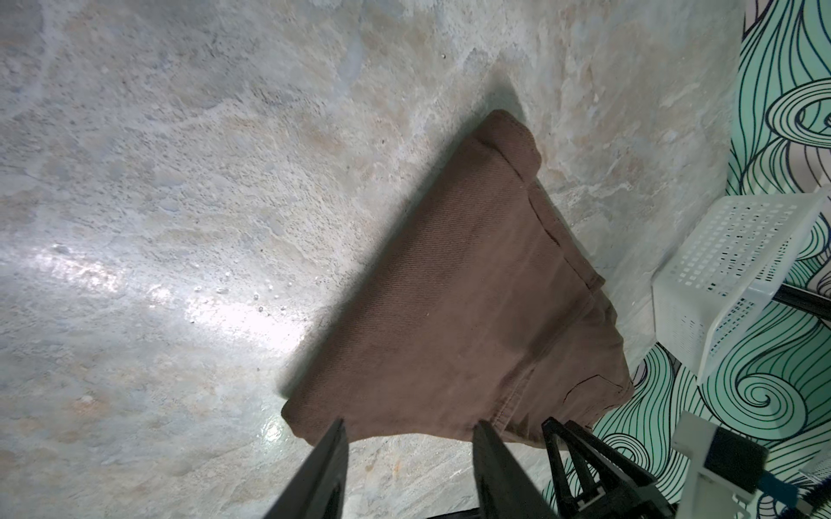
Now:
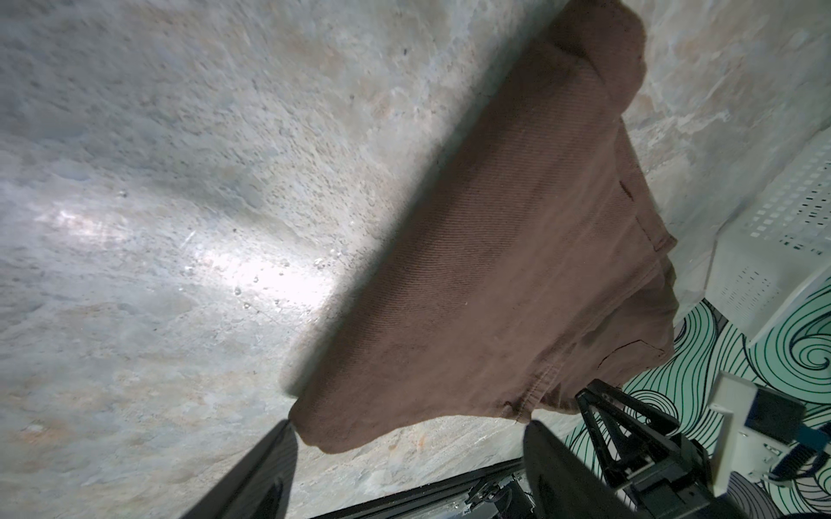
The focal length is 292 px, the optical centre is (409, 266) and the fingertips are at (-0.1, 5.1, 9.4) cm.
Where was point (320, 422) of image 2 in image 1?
[309, 414]
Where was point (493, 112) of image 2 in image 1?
[441, 179]
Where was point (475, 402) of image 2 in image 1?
[445, 422]
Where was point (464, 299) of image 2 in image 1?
[426, 310]
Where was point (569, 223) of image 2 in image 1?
[507, 259]
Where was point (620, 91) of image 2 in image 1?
[524, 169]
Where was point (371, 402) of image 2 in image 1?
[352, 397]
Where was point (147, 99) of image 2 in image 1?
[223, 165]
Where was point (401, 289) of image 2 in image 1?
[377, 299]
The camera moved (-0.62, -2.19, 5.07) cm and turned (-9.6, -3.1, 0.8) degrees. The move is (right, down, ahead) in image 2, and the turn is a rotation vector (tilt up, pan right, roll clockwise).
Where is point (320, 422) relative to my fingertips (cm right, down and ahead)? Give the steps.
In image 1: (309, 414)
Lens distortion: small
Without the rotation = (309, 414) rotated by (9.6, 3.1, -0.8) degrees = (334, 356)
Parallax in y = 356 − 422 = -66 px
Pixels from centre = 356 − 266 = 90 px
Depth = (focal length × move down − pixels from centre × move ahead) ÷ parallax = (292 × (-2.19) − 90 × 5.07) ÷ (-66) = (-639.48 − 456.3) ÷ (-66) = -1095.78 ÷ (-66) = 16.6 cm
Right of the camera ≈ -5.1 cm
Down from the camera ≈ 8.3 cm
Offset = (right, down, depth) − fingertips = (-5.1, 8.3, 16.6) − (-0.1, 5.1, 9.4) = (-5.0, 3.2, 7.2) cm
Would the fingertips close on that exact spot? no
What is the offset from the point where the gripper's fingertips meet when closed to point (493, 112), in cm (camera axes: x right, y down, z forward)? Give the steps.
In image 1: (441, 179)
Lens distortion: small
Without the rotation = (441, 179) rotated by (9.6, 3.1, -0.8) degrees = (458, 121)
Parallax in x = 458 − 493 = -35 px
Pixels from centre = 458 − 409 = 49 px
Depth = (focal length × move right − pixels from centre × move ahead) ÷ parallax = (292 × (-0.62) − 49 × 5.07) ÷ (-35) = (-181.04 − 248.43) ÷ (-35) = -429.47 ÷ (-35) = 12.3 cm
Right of the camera ≈ 3.5 cm
Down from the camera ≈ -6.1 cm
Offset = (right, down, depth) − fingertips = (3.5, -6.1, 12.3) − (-0.1, 5.1, 9.4) = (3.6, -11.2, 2.9) cm
Would the fingertips close on that exact spot? no
